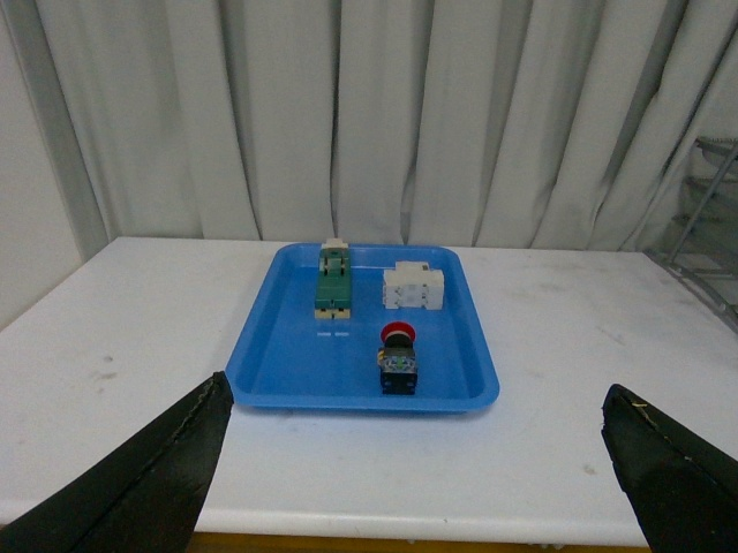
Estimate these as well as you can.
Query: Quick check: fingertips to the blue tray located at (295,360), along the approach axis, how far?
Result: 32.1 centimeters
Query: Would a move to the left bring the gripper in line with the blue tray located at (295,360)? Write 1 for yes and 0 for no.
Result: 1
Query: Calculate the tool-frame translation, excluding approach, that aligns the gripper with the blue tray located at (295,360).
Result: 8.8 centimeters left and 25.8 centimeters down
